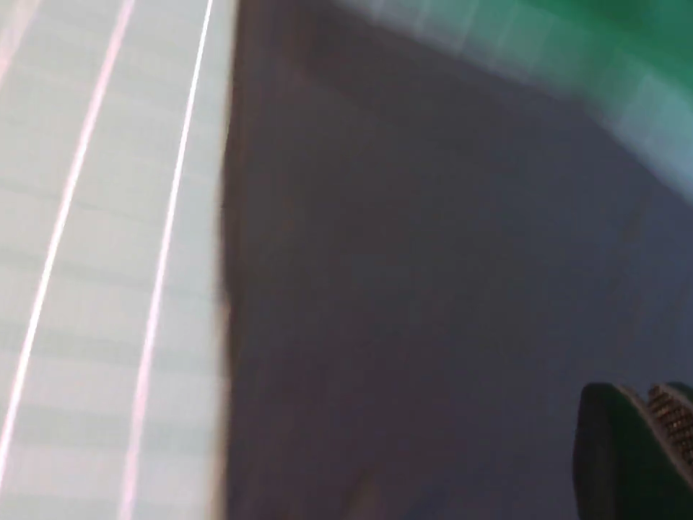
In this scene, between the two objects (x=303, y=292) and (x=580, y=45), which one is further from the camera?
(x=580, y=45)

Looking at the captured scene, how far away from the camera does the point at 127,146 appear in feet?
1.110

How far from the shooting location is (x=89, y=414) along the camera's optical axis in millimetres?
274

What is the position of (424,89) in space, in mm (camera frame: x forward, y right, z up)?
(486, 58, 128)

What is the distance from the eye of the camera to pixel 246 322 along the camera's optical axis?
326 millimetres

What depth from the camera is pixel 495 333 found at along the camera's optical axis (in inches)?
16.02

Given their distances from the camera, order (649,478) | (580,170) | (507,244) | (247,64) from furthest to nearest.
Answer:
(580,170) > (507,244) > (247,64) > (649,478)

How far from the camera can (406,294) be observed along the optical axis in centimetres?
38.3

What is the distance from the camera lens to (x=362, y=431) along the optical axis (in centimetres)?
33.3

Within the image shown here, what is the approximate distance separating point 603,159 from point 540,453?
299 millimetres

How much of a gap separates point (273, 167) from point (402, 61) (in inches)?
6.66

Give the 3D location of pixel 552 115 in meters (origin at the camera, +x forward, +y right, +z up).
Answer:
(0.559, 0.179, 0.126)

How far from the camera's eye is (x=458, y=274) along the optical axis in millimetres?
412

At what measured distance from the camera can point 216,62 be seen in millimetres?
396

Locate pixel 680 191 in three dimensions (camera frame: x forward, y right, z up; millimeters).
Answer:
(622, 326, 68)

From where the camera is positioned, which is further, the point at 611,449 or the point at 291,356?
the point at 291,356

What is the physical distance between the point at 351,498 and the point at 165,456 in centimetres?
9.1

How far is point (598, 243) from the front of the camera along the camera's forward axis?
1.669ft

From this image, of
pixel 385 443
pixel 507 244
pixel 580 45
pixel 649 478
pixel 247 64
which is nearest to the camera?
pixel 649 478

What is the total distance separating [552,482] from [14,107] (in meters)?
0.351

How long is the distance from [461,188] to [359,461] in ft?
0.693

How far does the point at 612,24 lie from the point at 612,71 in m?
0.062
